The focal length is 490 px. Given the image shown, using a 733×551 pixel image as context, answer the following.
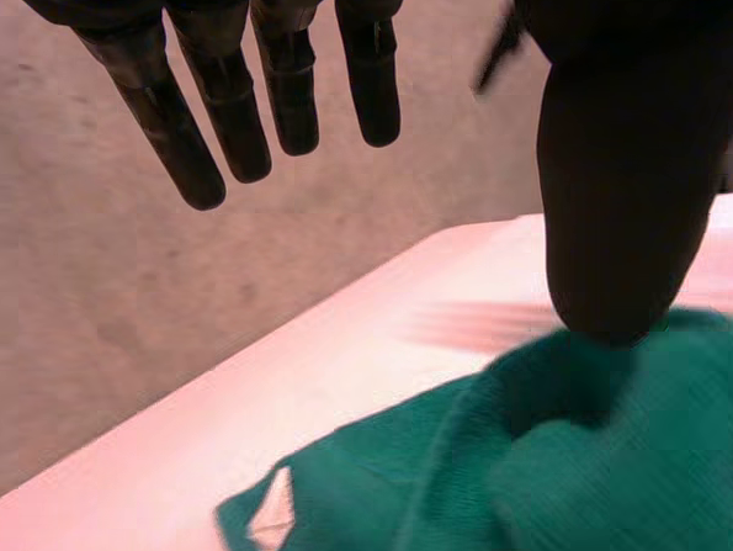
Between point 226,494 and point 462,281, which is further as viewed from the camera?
point 462,281

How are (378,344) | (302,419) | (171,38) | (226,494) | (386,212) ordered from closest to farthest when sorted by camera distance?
(226,494) → (302,419) → (378,344) → (171,38) → (386,212)

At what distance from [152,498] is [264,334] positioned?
13.39 inches

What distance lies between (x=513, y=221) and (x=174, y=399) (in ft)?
1.96

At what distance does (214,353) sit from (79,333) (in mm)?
173

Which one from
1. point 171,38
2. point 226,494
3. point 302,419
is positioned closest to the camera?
point 226,494

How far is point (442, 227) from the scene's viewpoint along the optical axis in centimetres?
99.0

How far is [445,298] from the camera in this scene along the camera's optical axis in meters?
0.61

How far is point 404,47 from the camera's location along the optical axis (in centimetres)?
92.3

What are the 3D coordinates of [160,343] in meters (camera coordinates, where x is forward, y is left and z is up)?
(0.644, 0.273, -0.090)

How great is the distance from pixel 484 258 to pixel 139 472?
1.649 feet

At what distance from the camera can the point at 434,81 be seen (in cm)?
97.5

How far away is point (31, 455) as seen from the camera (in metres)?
0.55

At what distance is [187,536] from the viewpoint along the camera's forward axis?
350 millimetres

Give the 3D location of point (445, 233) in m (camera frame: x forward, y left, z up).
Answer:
(0.939, -0.153, 0.081)

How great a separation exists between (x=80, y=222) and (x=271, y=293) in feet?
0.89

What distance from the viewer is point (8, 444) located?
541mm

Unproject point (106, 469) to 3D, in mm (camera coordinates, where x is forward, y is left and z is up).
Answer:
(503, 270, -201)

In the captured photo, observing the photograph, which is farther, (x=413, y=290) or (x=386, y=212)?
(x=386, y=212)

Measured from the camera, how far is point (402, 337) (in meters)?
0.54

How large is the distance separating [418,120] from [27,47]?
2.056ft

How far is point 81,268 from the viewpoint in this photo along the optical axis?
1.922 feet

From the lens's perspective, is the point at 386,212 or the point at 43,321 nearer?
the point at 43,321
